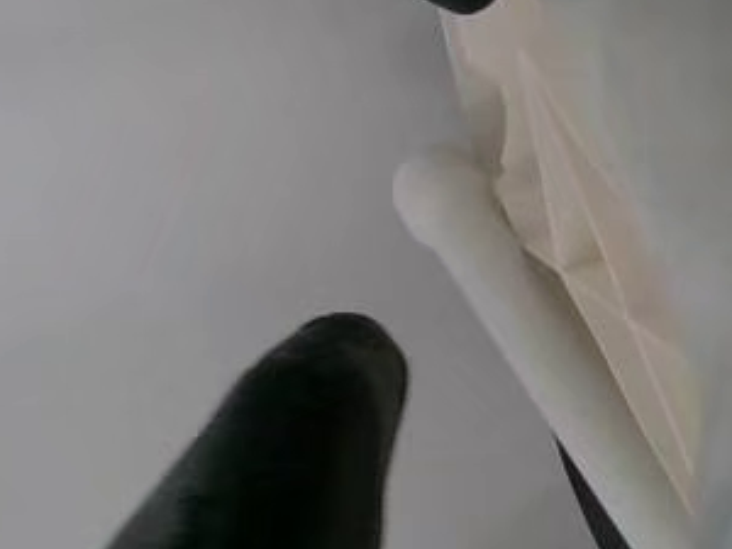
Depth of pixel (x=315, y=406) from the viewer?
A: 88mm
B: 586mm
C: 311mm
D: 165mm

A

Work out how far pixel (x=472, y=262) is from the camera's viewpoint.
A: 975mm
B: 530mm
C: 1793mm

B

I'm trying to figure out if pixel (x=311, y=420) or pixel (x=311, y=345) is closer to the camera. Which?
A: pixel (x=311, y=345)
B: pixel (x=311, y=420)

B

